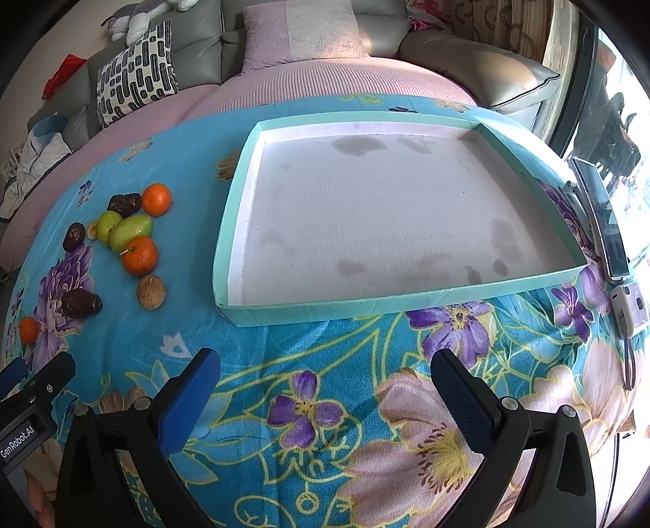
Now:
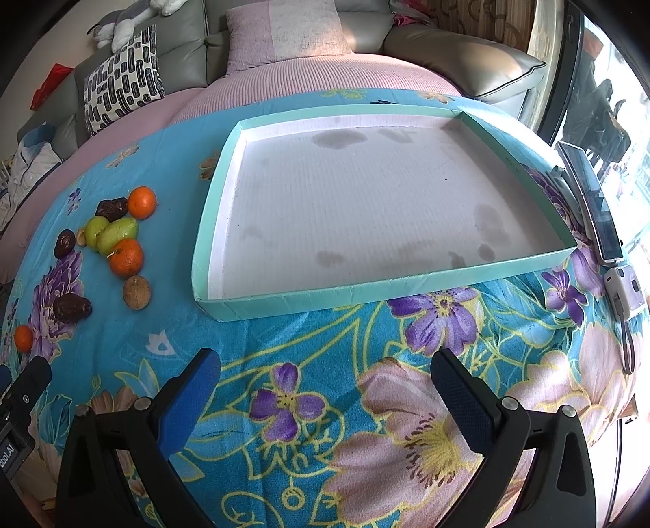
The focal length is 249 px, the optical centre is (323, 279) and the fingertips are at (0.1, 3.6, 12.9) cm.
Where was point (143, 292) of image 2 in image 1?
[158, 292]
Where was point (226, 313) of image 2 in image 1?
[245, 319]
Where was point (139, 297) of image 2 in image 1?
[154, 298]
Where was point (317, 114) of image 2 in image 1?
[336, 119]
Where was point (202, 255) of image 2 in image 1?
[222, 259]
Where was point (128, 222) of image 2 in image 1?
[143, 219]
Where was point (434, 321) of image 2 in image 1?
[450, 333]
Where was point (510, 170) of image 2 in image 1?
[525, 185]
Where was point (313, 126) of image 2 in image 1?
[332, 130]
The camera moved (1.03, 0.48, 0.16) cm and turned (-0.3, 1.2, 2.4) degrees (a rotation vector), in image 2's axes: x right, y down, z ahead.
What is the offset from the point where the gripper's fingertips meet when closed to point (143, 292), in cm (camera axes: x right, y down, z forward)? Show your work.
Same point in image 1: (158, 292)
Lens distortion: too large to triangulate
Depth: about 15.1 cm
Right of the camera: about -13.5 cm
Down from the camera: about 1.0 cm
From the fingertips = (right, down, depth) - fingertips = (-13.5, 1.0, 15.1) - (0.1, 3.6, 12.9) = (-13.6, -2.6, 2.2) cm
Would closing now pinch that exact spot? no
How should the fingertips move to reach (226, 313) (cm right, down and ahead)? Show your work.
Same point in image 1: (245, 319)
Lens distortion: too large to triangulate
Depth: about 13.6 cm
Right of the camera: about -5.7 cm
Down from the camera: about 2.0 cm
From the fingertips = (right, down, depth) - fingertips = (-5.7, 2.0, 13.6) - (0.1, 3.6, 12.9) = (-5.8, -1.6, 0.7) cm
Would closing now pinch that exact spot? no
